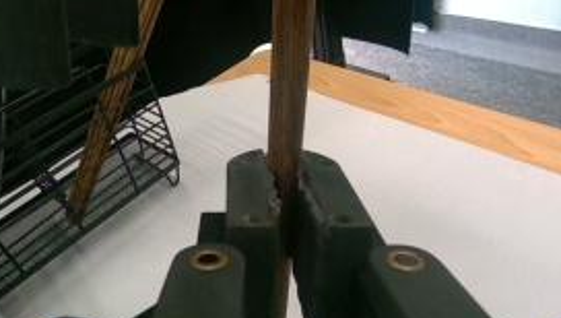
[request] Estimate, in the real 3D scene, the distance from the spot at 368,19 to the spot at 537,67. No need to be exact.
[reply] 625mm
[request] Could you estimate how far the spot at 172,62 is from the camera? No need to be exact.
[reply] 1365mm
[request] Estimate the distance between the camera and the spot at 514,139. No need to be exact.
[reply] 412mm
[request] Give me the range from the camera to the spot at 537,67. No need to be exact.
[reply] 1608mm
[request] distance from camera to the spot at 281,32? No need to be exact.
[reply] 72mm
[request] Estimate the camera's range to the spot at 357,178. No need to be exact.
[reply] 381mm
[request] Next: depth of the spot at 368,19 minus depth of the spot at 343,106. No need to be exact.
[reply] 1003mm
